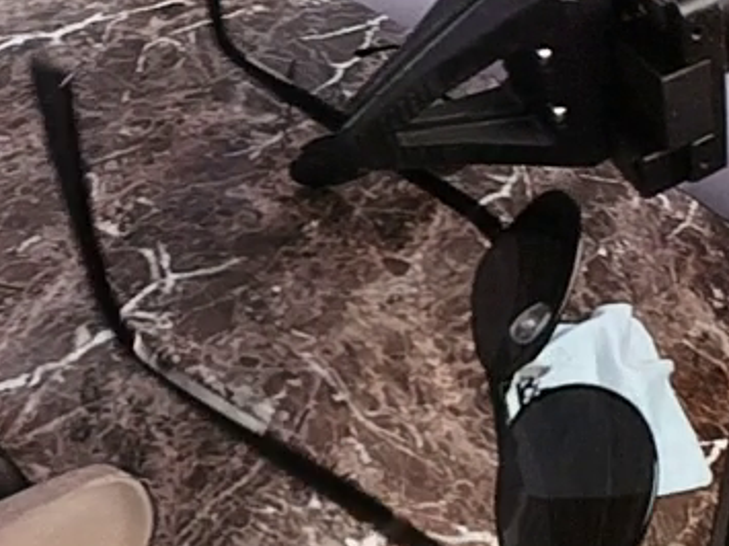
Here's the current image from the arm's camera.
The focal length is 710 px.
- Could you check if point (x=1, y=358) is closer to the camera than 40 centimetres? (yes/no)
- Yes
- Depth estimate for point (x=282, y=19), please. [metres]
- Close to 0.588 metres.
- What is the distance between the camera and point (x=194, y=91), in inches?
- 18.9 inches or so.
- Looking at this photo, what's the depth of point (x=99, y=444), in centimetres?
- Maybe 29.2 centimetres.
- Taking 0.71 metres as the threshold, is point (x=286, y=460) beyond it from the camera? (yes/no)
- No
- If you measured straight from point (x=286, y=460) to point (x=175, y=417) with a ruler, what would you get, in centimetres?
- ~5.5 centimetres
